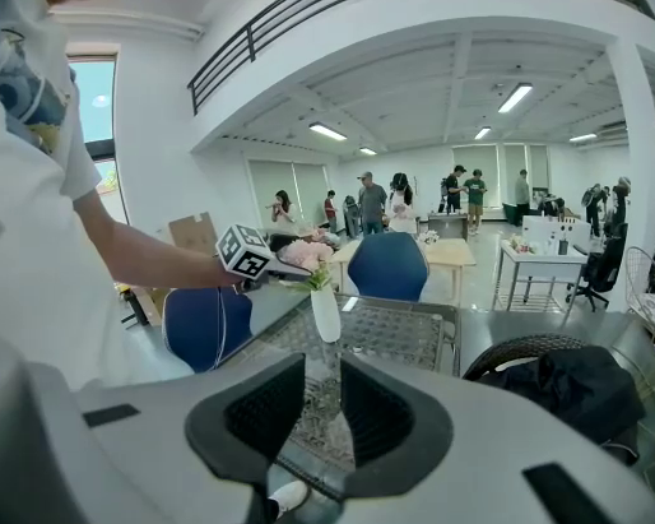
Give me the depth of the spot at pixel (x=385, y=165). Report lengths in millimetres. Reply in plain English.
The spot at pixel (x=385, y=165) has a depth from the camera of 5409 millimetres.
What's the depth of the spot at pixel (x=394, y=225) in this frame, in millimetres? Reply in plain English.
The estimated depth of the spot at pixel (x=394, y=225) from the camera is 2233 millimetres.
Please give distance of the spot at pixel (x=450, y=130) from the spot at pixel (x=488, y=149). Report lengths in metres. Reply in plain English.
The actual distance between the spot at pixel (x=450, y=130) and the spot at pixel (x=488, y=149) is close to 1.516 metres.
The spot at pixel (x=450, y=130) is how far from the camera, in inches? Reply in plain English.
The distance between the lens and the spot at pixel (x=450, y=130) is 145.0 inches.
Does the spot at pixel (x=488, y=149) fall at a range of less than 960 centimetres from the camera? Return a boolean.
True
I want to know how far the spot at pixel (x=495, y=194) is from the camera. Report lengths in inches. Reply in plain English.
The depth of the spot at pixel (x=495, y=194) is 168.8 inches.
